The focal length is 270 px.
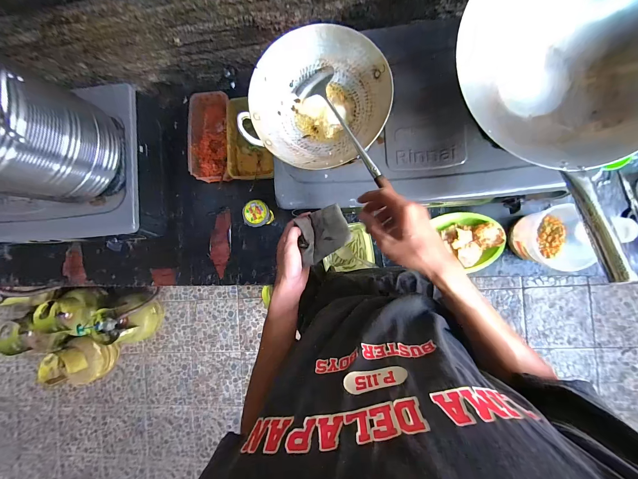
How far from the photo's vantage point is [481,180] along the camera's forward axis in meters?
0.606

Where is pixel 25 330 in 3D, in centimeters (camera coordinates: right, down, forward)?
(-153.9, 47.7, 141.3)

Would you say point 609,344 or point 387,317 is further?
point 609,344

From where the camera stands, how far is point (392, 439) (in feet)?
0.641

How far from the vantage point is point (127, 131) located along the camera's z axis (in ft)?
2.372

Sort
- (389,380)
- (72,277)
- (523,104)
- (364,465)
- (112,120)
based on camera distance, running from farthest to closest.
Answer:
(72,277) → (112,120) → (523,104) → (389,380) → (364,465)

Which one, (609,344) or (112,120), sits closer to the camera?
(112,120)

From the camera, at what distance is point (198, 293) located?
1551 mm

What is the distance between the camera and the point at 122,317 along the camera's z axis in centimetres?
134.2

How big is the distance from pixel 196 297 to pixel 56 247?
2.373 ft

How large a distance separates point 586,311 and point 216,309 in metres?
1.875

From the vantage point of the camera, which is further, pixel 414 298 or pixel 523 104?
pixel 523 104

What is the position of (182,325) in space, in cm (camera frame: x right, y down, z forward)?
(-79.0, 49.8, 156.2)

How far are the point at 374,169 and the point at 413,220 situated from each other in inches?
7.48

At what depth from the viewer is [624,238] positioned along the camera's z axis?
2.134ft

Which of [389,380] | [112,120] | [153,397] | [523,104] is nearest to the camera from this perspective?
[389,380]

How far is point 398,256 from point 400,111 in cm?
41.7

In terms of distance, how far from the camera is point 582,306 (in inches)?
50.91

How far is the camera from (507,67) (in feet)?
1.812

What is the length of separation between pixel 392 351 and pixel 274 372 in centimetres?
22.0

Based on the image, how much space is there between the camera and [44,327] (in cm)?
141.5

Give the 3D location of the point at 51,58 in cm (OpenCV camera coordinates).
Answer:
(-79.9, -54.0, 80.7)

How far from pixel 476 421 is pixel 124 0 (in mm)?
967
